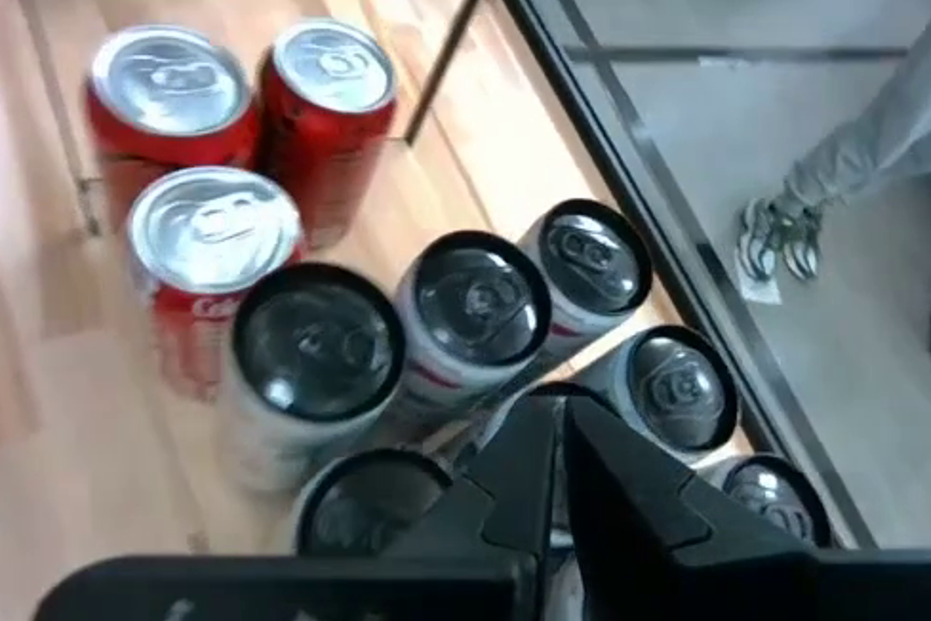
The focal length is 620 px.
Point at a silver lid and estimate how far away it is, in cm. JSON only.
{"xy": [168, 80], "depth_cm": 23.7}
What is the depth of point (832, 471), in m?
1.771
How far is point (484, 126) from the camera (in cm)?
53.2
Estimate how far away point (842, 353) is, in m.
2.002
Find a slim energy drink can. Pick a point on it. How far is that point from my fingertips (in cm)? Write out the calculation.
Where the fingertips would meet: at (567, 431), depth: about 10.9 cm
Slim energy drink can: at (313, 368), depth: about 19.0 cm
Forward = object depth - fingertip depth = 19.0 - 10.9 = 8.1 cm
Right of the fingertips: about -7.0 cm
Down from the fingertips: about -0.5 cm
Distance = sqrt(forward^2 + right^2 + down^2) = sqrt(8.1^2 + (-7.0)^2 + (-0.5)^2) = 10.7 cm
